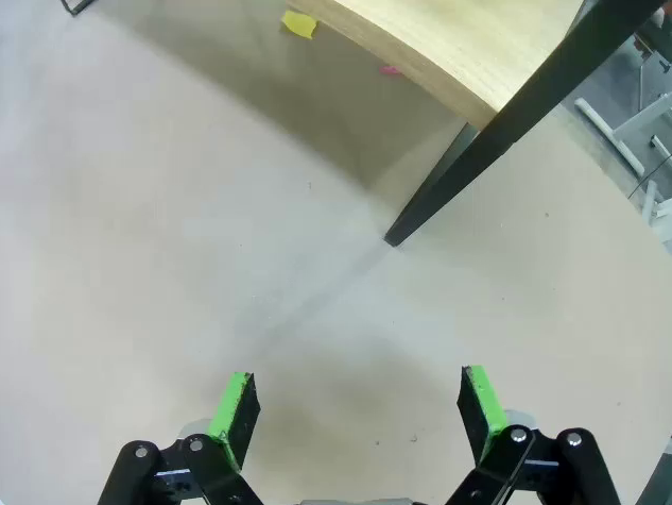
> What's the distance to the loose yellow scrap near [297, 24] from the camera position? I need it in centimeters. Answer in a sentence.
The z-distance from the camera to the loose yellow scrap near [297, 24] is 29.8 cm.
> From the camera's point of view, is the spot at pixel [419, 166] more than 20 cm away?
Yes
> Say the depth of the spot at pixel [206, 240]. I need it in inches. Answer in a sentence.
Relative to the camera, the spot at pixel [206, 240] sits at a depth of 10.1 in.
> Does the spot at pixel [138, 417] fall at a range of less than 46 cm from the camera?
Yes
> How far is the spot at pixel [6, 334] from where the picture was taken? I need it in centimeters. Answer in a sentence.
The spot at pixel [6, 334] lies at roughly 22.1 cm from the camera.
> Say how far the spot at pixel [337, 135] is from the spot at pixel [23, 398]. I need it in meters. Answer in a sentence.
distance from the spot at pixel [337, 135] to the spot at pixel [23, 398] is roughly 0.327 m
